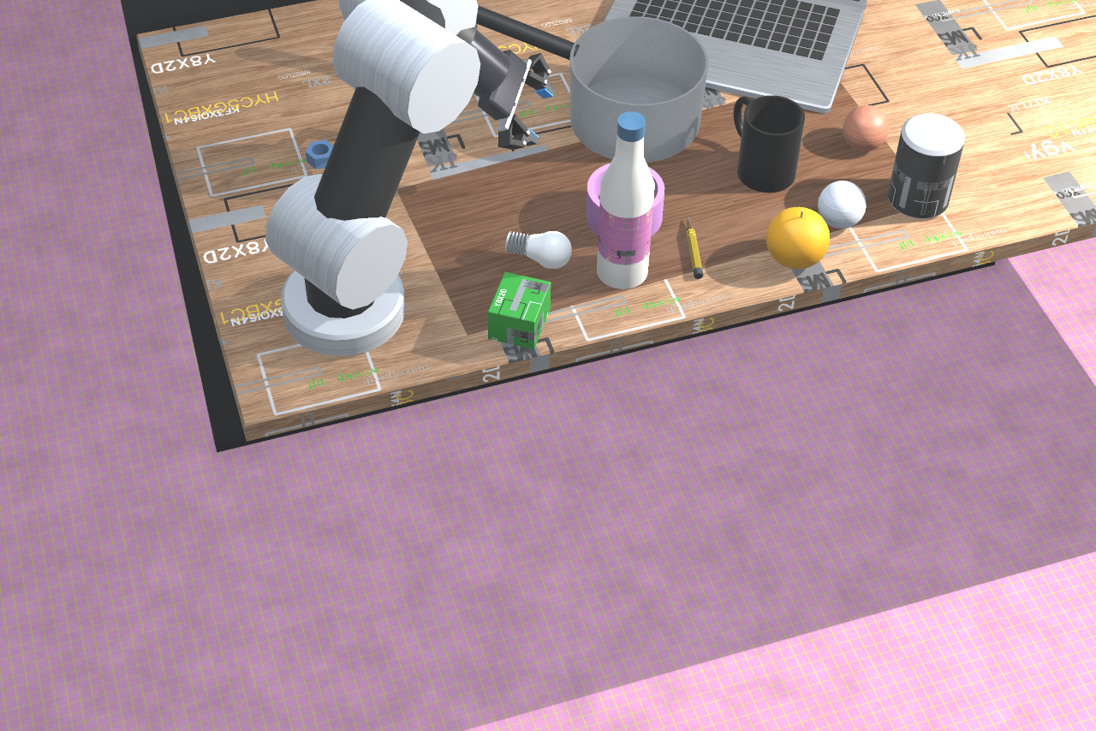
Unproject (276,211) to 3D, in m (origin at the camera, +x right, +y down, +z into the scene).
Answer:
(-0.292, -0.166, 1.905)

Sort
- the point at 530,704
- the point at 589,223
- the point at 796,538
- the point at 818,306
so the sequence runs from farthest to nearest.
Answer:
the point at 818,306 → the point at 796,538 → the point at 530,704 → the point at 589,223

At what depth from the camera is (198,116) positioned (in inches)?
87.88

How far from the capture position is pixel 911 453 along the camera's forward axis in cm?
303.0

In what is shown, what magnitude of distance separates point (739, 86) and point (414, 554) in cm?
101.9

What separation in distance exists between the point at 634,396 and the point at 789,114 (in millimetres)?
1043

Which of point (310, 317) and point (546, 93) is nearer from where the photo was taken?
point (310, 317)

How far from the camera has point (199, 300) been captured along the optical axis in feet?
8.976

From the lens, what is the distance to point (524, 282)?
1.986m

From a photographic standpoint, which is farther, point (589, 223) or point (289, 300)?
point (589, 223)

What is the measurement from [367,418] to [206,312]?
0.416 meters

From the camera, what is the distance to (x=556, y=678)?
107.59 inches

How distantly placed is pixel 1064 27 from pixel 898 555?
934 mm

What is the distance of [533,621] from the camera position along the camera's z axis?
2799 mm

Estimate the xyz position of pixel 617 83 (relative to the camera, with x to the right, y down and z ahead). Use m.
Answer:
(0.090, -0.364, 2.277)

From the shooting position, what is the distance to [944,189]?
6.859ft

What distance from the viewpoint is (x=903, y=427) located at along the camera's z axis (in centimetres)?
306.7
